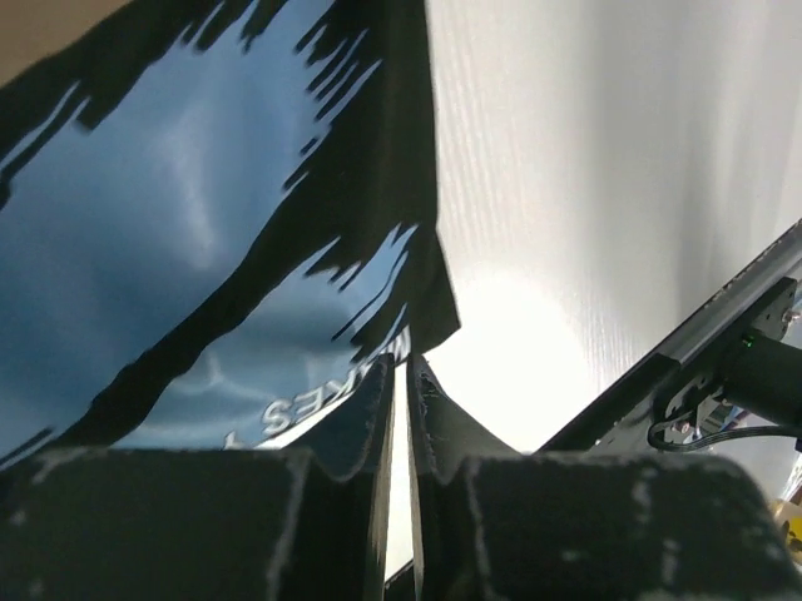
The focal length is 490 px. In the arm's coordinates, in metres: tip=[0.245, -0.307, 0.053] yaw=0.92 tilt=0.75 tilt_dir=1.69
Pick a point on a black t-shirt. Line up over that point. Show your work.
Black t-shirt: pixel (218, 184)
Going straight down, the gripper lands at: (379, 345)
Gap right in the image: about -0.042 m
Gap up in the image: about 0.056 m
Image right, in the arm's axes = (cos(yaw), sin(yaw)) = (cos(0.92), sin(0.92)) = (0.606, 0.796)
Image up, in the arm's axes = (-sin(yaw), cos(yaw)) = (-0.796, 0.606)
Move = gap right * image right + gap up * image up = -0.042 * (0.606, 0.796) + 0.056 * (-0.796, 0.606) = (-0.070, 0.001) m
New position = tip + move = (0.245, -0.307) + (-0.070, 0.001) = (0.175, -0.306) m
Distance to move = sqrt((-0.070)^2 + 0.001^2) = 0.070 m
Already lined up (within 0.02 m)? 0.070 >= 0.02, so no
